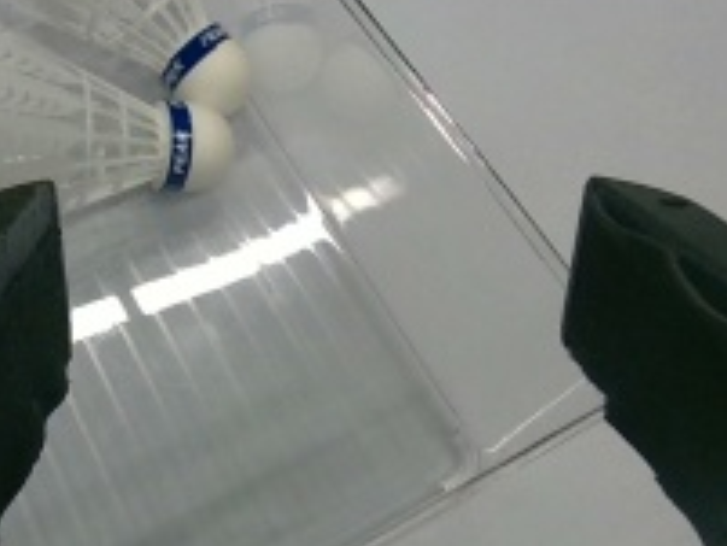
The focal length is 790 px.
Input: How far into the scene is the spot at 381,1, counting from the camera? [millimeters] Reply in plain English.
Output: The camera is separated from the spot at 381,1 by 297 mm.
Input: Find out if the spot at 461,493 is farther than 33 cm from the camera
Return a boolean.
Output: false
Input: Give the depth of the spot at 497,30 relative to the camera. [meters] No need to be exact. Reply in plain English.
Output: Measured from the camera, the spot at 497,30 is 0.30 m away.
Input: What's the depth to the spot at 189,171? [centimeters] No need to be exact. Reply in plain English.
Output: The camera is separated from the spot at 189,171 by 22 cm.
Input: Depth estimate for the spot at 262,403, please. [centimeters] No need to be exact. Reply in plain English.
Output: In camera coordinates, the spot at 262,403 has a depth of 21 cm.
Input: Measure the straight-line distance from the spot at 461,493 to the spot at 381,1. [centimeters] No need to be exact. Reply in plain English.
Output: The Euclidean distance from the spot at 461,493 to the spot at 381,1 measures 18 cm.
